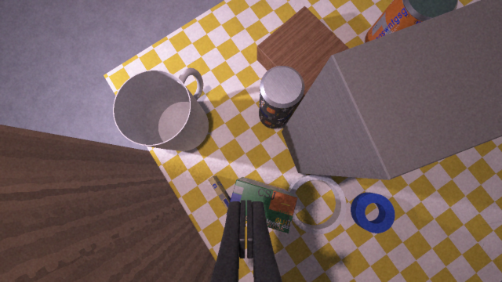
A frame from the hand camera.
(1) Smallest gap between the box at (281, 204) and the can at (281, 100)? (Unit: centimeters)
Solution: 9.5
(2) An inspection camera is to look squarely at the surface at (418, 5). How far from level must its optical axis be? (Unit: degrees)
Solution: 90
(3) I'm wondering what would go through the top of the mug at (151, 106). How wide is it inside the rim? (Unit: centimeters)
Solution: 9.6
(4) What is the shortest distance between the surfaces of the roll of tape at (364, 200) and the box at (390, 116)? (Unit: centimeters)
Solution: 6.9
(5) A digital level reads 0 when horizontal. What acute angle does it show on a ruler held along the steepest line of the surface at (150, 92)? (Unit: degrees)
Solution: 88
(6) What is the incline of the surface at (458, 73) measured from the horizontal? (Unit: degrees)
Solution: 0
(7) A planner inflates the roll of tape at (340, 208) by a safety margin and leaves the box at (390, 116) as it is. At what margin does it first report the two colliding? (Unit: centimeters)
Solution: 0.7
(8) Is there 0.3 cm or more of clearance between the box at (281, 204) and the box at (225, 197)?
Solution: Yes.
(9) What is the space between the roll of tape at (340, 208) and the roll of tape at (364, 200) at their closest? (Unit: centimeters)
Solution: 1.7
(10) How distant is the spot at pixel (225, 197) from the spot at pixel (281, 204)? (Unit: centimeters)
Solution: 11.2
